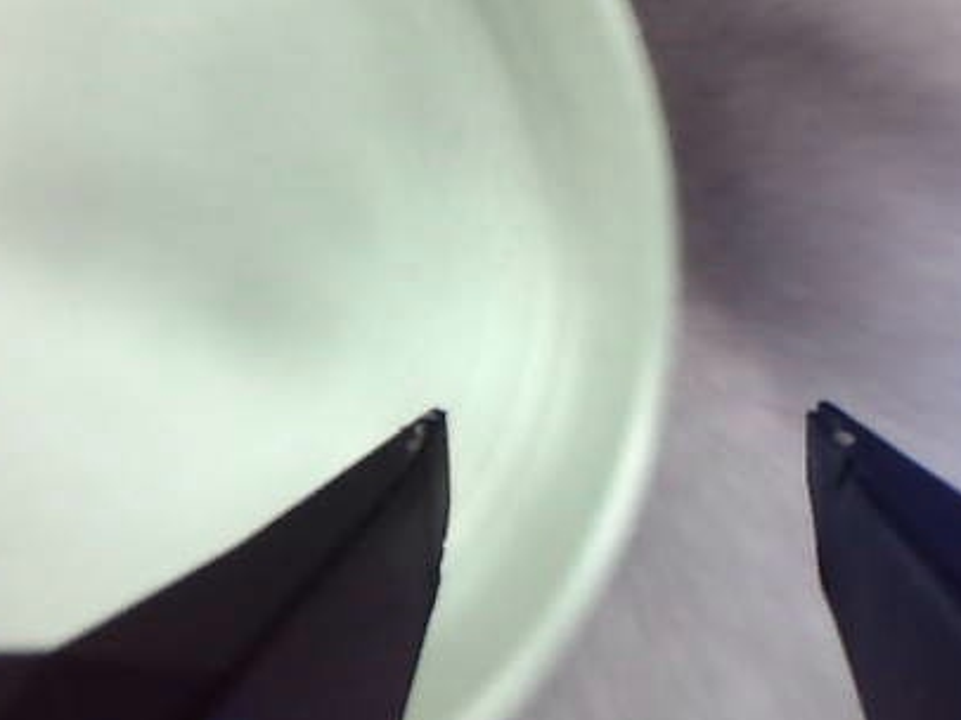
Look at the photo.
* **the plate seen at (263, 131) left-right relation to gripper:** Left
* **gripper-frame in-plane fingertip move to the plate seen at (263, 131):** Left: 6.4 centimetres and up: 2.2 centimetres
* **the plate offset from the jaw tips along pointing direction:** 6.6 centimetres
